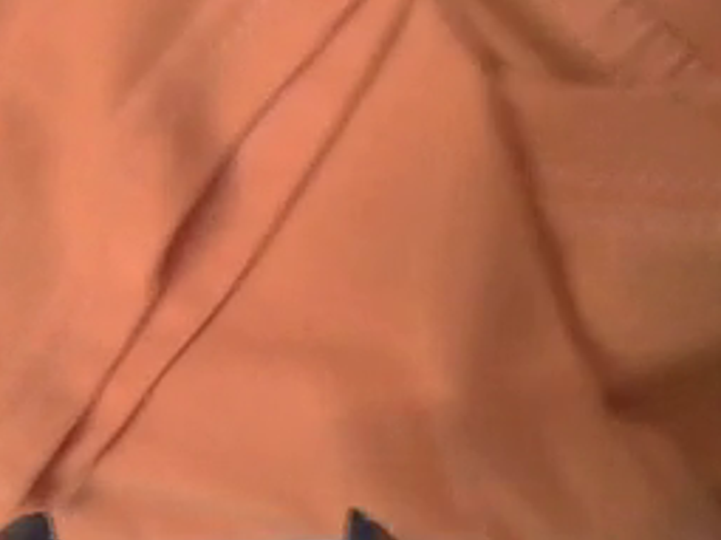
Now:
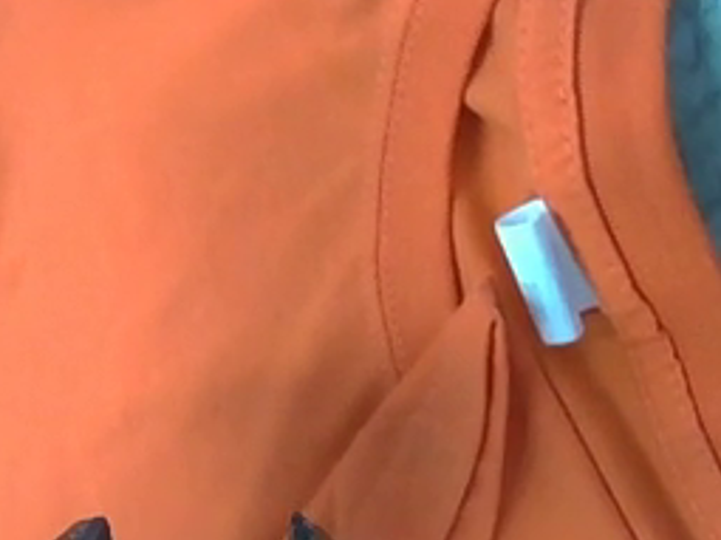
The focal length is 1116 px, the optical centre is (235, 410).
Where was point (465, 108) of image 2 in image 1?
out of view
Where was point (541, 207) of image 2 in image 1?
out of view
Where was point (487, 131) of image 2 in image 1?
out of view
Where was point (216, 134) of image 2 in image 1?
out of view
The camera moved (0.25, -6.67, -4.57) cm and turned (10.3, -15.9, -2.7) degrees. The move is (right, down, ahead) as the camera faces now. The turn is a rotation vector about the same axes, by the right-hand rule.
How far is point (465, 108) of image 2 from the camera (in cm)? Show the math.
Match in image 1: out of view, so can't triangulate
Depth by eye ≈ 23.3 cm
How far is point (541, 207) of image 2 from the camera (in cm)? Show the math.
Match in image 1: out of view, so can't triangulate
Depth by eye ≈ 21.9 cm
